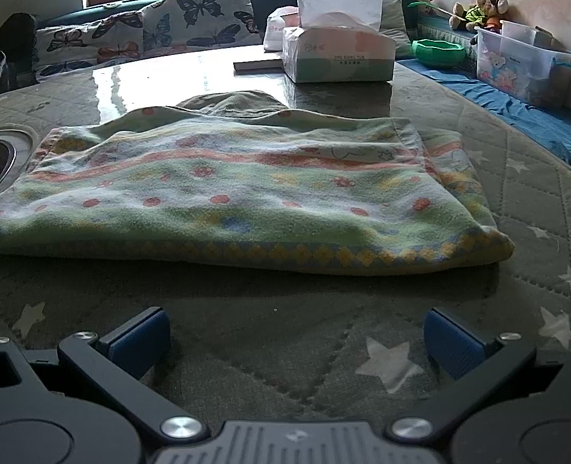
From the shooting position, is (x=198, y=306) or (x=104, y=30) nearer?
(x=198, y=306)

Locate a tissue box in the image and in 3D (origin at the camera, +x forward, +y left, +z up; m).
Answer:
(339,56), at (0.402, -0.060, 0.195)

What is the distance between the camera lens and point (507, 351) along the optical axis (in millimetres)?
76

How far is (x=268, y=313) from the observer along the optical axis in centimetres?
16.3

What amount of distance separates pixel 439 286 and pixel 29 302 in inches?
7.93

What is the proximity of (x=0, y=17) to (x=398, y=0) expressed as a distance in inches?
89.01

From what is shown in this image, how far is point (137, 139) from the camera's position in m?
0.25

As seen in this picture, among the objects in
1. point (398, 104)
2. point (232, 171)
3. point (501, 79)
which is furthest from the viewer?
point (501, 79)

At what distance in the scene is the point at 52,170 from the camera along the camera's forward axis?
0.23m

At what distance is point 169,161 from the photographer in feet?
0.72

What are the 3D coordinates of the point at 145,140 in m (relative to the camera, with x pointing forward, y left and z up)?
(0.249, 0.095, 0.061)

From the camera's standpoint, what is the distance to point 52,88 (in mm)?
488

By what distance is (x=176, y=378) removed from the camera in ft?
0.45

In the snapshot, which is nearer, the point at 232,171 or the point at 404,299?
the point at 404,299

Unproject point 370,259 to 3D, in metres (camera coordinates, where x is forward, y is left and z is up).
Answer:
(0.172, -0.038, -0.013)

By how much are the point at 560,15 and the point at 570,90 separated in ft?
1.14

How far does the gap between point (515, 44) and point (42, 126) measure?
1.64 metres

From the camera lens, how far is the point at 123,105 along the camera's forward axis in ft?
1.27

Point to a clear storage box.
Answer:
(524, 64)
